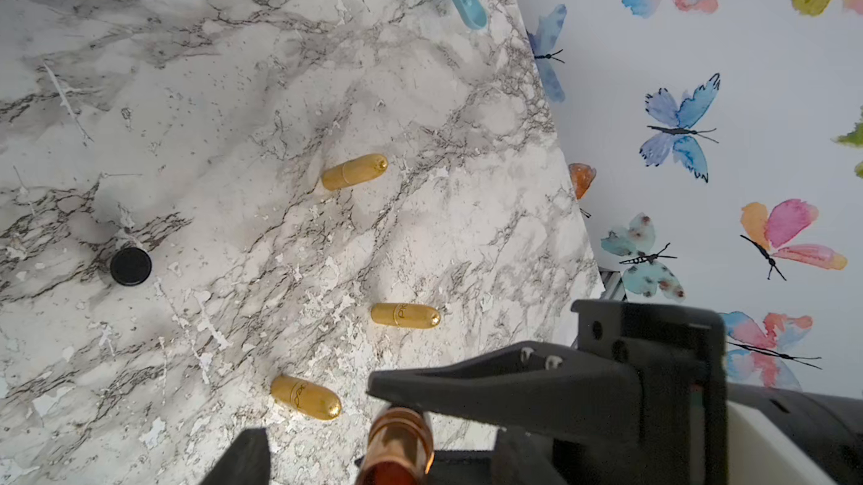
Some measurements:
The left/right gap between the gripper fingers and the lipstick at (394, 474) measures 0.004 m to the right.
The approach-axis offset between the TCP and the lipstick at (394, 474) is 0.010 m.
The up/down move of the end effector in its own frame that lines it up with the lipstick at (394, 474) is 0.027 m down.
